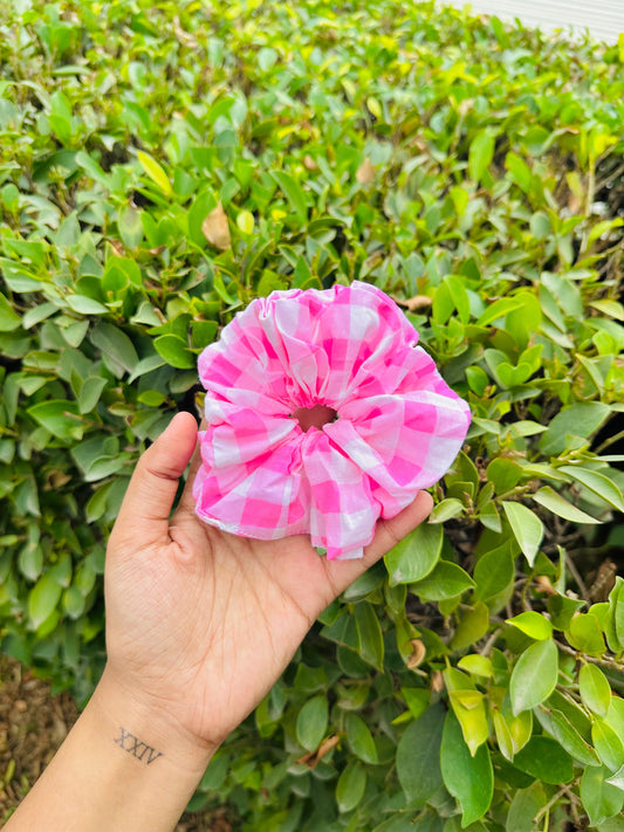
Q1. Give me the range from the camera to the green leaf near (422, 756).
A1. approx. 14.4 inches

